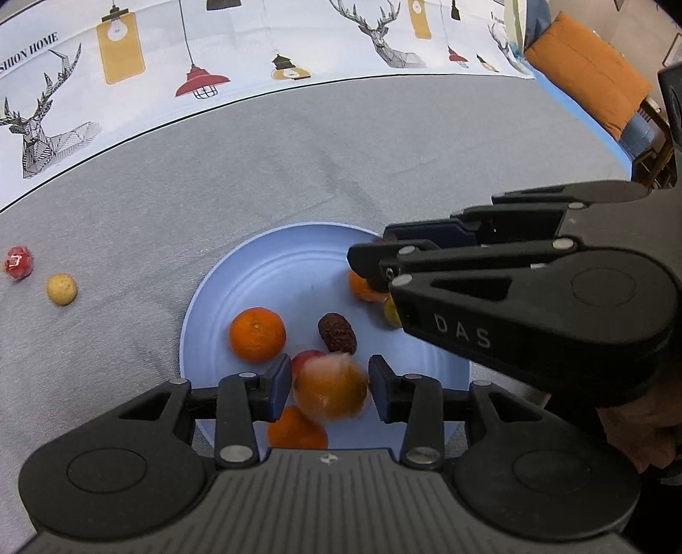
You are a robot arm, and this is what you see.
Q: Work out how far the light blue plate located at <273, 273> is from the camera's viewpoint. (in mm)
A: ~237 millimetres.
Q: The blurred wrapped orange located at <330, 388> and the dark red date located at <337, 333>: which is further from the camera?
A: The dark red date.
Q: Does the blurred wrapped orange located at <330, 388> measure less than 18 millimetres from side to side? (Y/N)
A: N.
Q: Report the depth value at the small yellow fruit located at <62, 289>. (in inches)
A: ~7.2 inches.
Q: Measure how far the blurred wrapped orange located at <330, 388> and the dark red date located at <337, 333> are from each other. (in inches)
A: ~3.1 inches.
